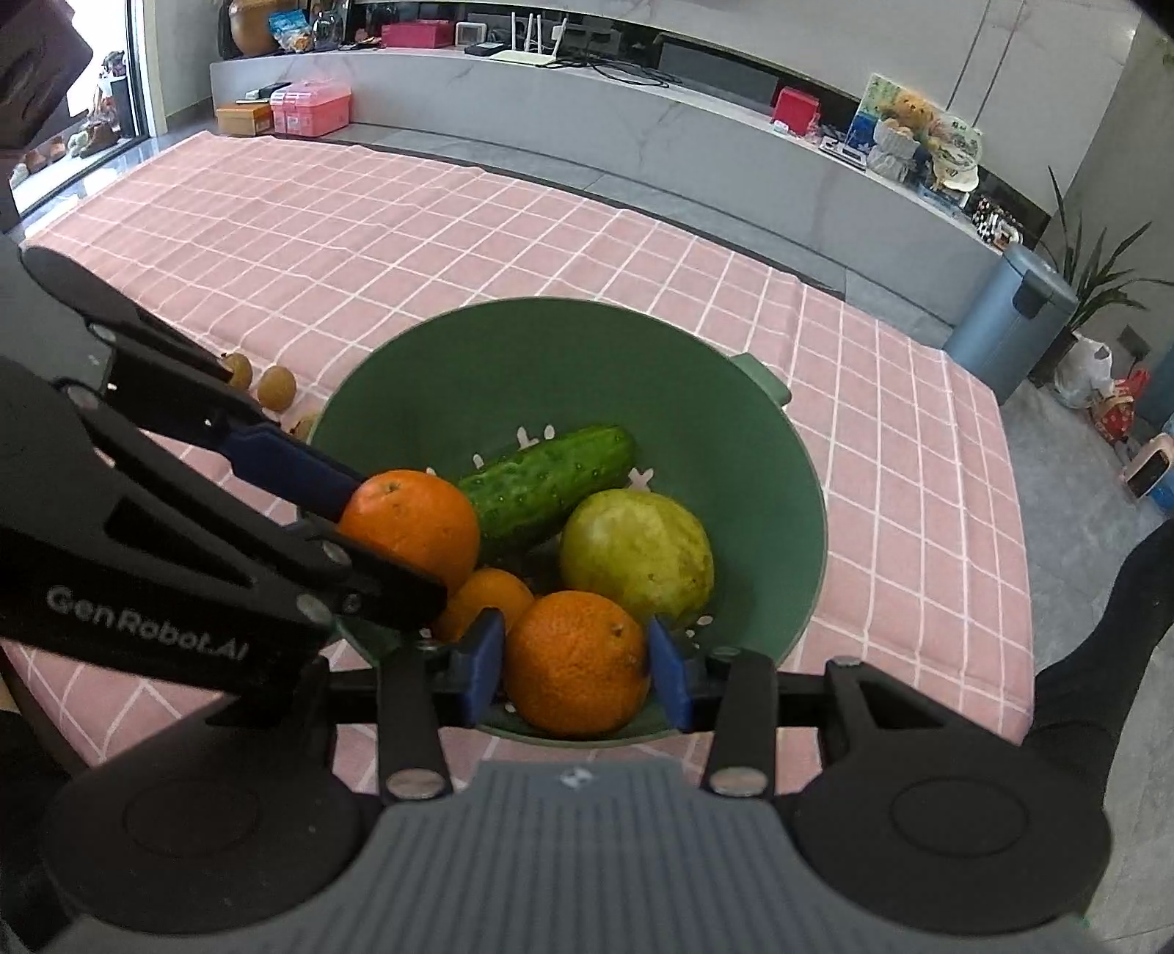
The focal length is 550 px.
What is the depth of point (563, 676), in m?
0.131
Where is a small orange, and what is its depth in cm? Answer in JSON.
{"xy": [409, 514], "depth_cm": 14.7}
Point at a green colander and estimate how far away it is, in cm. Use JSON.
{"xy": [483, 379], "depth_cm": 25.7}
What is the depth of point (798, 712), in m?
0.088
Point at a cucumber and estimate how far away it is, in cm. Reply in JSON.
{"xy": [523, 498], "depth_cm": 21.5}
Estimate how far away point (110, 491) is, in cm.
5.8
